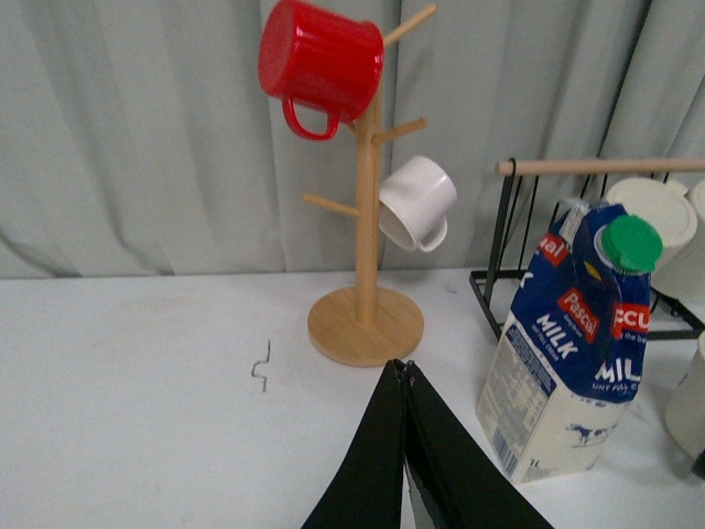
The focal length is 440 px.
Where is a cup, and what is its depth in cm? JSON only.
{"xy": [416, 197], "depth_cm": 40.1}
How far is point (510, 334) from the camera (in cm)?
32.5
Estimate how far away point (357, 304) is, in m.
0.463
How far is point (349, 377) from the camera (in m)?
0.426
